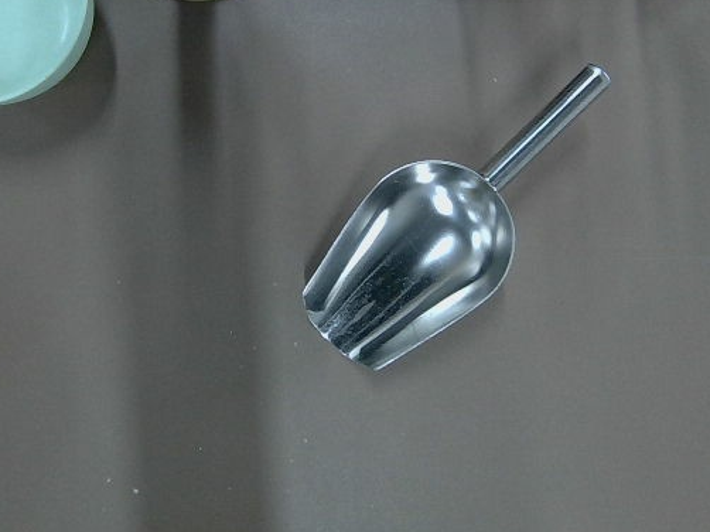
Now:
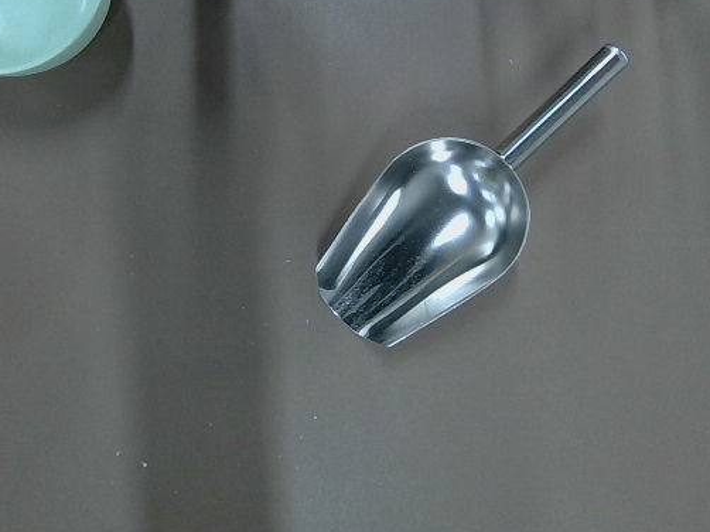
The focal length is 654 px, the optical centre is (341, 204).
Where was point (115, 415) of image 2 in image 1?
[105, 442]
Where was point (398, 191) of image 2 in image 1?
[384, 212]
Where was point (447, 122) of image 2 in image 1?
[432, 143]
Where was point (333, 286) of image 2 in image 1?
[321, 309]
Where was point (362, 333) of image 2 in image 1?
[351, 355]
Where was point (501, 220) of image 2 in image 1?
[487, 241]
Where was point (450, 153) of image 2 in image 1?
[435, 175]
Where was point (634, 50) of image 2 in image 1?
[618, 66]
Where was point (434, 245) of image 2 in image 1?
[422, 266]
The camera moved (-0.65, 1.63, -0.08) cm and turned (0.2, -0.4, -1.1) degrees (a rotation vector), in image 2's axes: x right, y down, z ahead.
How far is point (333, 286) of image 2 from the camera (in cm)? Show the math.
Match in image 1: (321, 309)
Lens distortion: small
Without the rotation = (321, 309) rotated by (-0.2, 0.4, 1.1) degrees = (324, 311)
Shift in y = 311 - 286 = 25 px
Pixels from centre = 311 - 204 = 107 px
Depth = (focal length × move down - pixels from centre × move ahead) / shift = (654 × 1.63 - 107 × (-0.08)) / 25 = (1066.02 - (-8.56)) / 25 = 1074.58 / 25 = 43.0 cm
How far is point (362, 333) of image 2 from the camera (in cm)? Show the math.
Match in image 1: (351, 355)
Lens distortion: small
Without the rotation = (351, 355) rotated by (-0.2, 0.4, 1.1) degrees = (353, 358)
Shift in y = 358 - 333 = 25 px
Pixels from centre = 358 - 204 = 154 px
Depth = (focal length × move down - pixels from centre × move ahead) / shift = (654 × 1.63 - 154 × (-0.08)) / 25 = (1066.02 - (-12.32)) / 25 = 1078.34 / 25 = 43.1 cm
